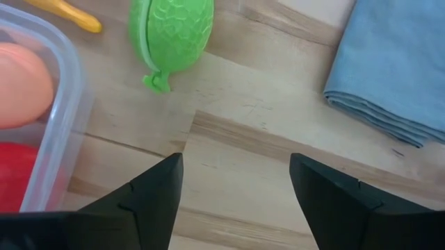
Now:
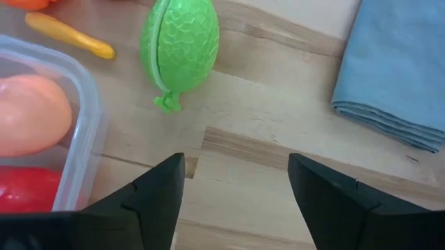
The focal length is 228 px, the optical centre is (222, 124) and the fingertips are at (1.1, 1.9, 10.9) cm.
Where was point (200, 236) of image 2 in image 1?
[185, 220]
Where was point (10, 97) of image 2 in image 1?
out of view
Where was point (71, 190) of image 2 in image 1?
[49, 168]
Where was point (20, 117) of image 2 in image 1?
out of view
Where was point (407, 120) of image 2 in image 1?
[397, 114]
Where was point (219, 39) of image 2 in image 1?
[214, 18]
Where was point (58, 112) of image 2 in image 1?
[37, 86]
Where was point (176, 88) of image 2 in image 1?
[166, 67]
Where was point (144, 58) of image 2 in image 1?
[133, 33]
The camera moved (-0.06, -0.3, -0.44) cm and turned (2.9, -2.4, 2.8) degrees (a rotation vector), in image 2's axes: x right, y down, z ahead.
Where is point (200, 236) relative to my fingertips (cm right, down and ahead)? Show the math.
In image 1: (185, 220)
Lens distortion: small
With the camera's turn undone = (185, 220) rotated by (-2.9, 2.4, -2.8) degrees = (199, 235)
Parallax in x = 199 - 200 = -1 px, too small to triangulate
Depth by eye ≈ 18.0 cm
Right of the camera = (x - centre x) · depth / focal length = (200 - 222) · 18.0 / 228 = -1.7 cm
Down from the camera = (y - centre y) · depth / focal length = (236 - 124) · 18.0 / 228 = 8.8 cm
Offset = (right, down, depth) - fingertips = (-1.7, 8.8, 18.0) - (1.1, 1.9, 10.9) = (-2.8, 6.9, 7.1) cm
Between the fingers? no
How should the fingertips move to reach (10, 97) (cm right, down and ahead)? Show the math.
In image 1: out of view, so can't triangulate
Depth by eye ≈ 12.4 cm
Right of the camera ≈ -11.7 cm
Down from the camera ≈ -1.5 cm
Offset = (right, down, depth) - fingertips = (-11.7, -1.5, 12.4) - (1.1, 1.9, 10.9) = (-12.8, -3.4, 1.5) cm
Between the fingers? no
